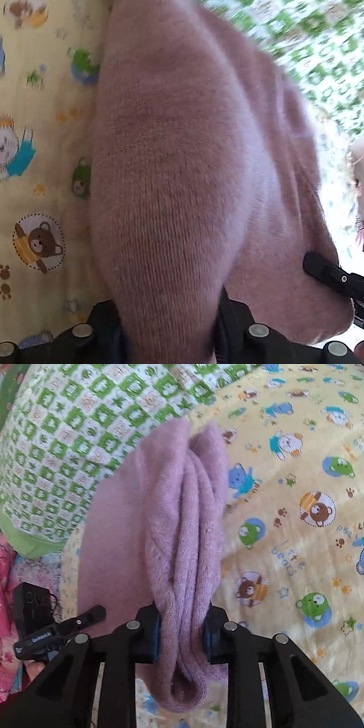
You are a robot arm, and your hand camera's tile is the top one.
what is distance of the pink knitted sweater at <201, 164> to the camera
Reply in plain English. The pink knitted sweater at <201, 164> has a depth from the camera of 4.1 inches.
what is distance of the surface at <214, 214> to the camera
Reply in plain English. The surface at <214, 214> has a depth from the camera of 3.9 inches.
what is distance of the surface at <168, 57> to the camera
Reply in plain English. The surface at <168, 57> has a depth from the camera of 5.1 inches.
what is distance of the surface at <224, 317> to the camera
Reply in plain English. The surface at <224, 317> has a depth from the camera of 3.4 inches.
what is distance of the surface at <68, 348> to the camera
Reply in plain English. The surface at <68, 348> has a depth from the camera of 2.4 inches.
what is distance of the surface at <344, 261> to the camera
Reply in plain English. The surface at <344, 261> has a depth from the camera of 20.3 inches.
